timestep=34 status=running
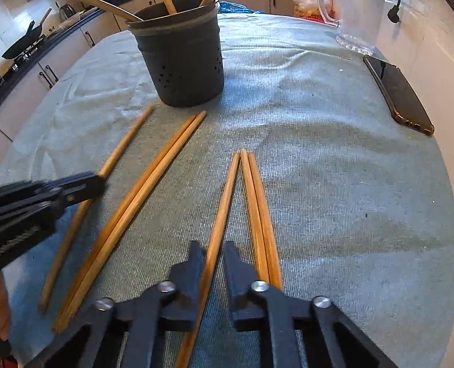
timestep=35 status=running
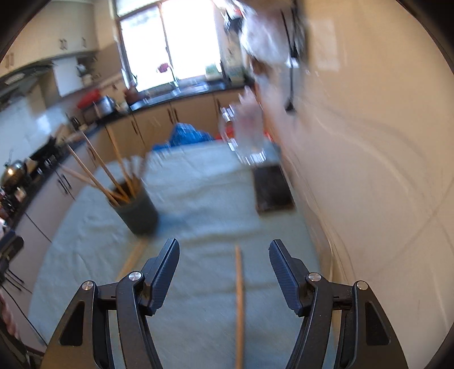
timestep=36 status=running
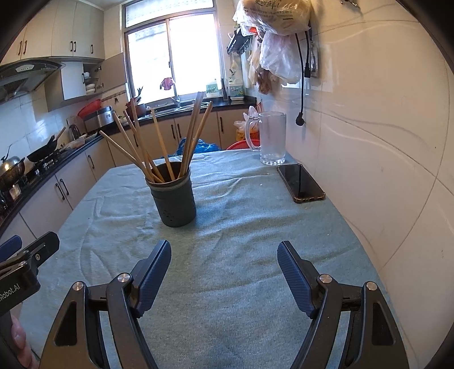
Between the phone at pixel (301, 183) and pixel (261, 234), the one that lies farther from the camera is the phone at pixel (301, 183).
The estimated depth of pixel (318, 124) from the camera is 52.4 cm.
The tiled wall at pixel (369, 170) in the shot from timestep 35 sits 24.0 cm from the camera.
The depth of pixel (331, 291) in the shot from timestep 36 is 6.1 cm.
